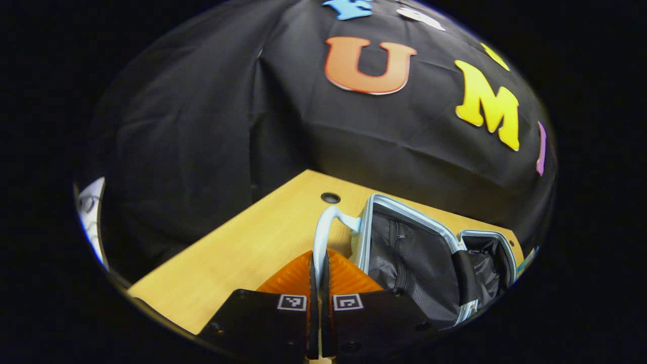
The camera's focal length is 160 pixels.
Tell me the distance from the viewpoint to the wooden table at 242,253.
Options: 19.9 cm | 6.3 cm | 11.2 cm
19.9 cm
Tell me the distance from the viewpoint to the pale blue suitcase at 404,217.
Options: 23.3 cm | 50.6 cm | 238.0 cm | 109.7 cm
23.3 cm
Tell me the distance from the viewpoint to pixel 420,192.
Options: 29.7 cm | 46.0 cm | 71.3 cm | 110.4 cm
46.0 cm
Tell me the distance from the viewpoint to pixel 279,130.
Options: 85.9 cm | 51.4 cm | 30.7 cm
51.4 cm
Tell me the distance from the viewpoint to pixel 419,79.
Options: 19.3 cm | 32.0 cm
32.0 cm
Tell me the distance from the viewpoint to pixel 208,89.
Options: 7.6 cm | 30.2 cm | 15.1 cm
30.2 cm
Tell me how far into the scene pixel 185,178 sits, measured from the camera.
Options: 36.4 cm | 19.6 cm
36.4 cm
